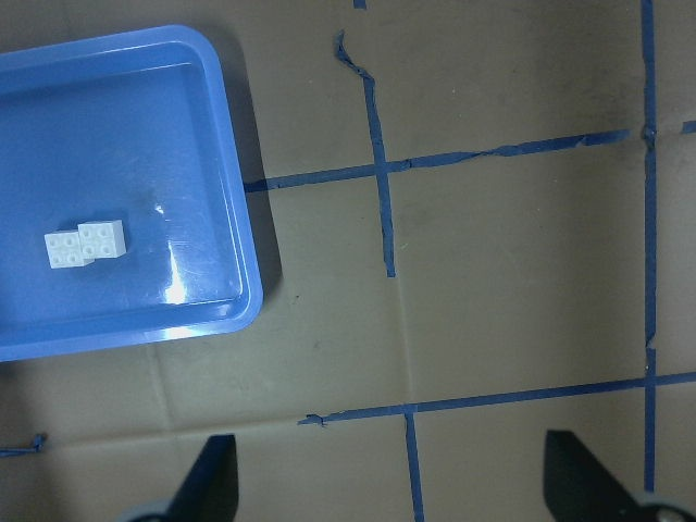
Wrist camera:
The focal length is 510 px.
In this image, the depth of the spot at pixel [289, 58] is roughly 43.7 cm.
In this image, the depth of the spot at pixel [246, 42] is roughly 43.5 cm.
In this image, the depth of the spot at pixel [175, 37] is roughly 41.0 cm.
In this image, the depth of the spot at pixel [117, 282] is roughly 48.8 cm.
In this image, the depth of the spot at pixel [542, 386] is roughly 49.9 cm.
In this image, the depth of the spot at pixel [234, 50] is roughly 43.7 cm.
